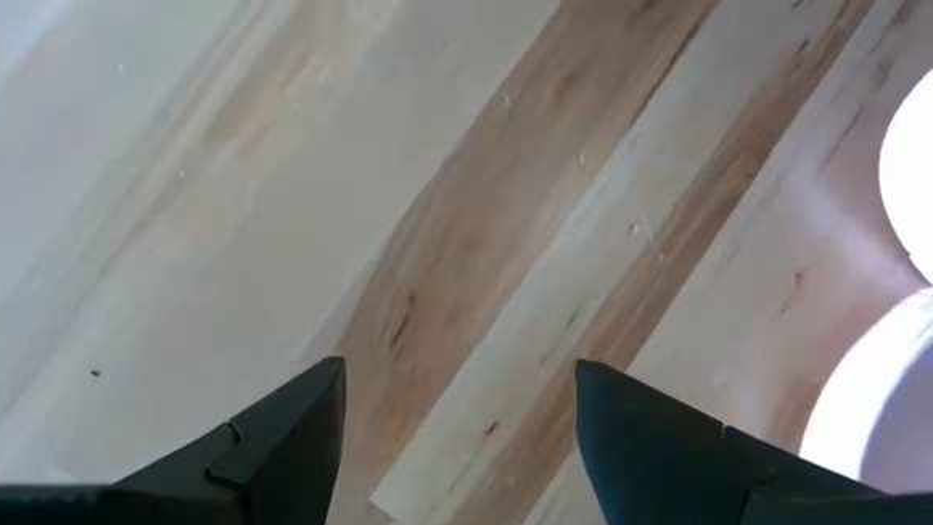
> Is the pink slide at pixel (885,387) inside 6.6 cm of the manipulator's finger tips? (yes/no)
no
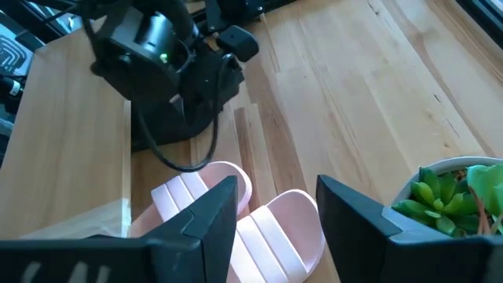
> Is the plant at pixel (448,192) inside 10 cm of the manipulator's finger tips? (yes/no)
no
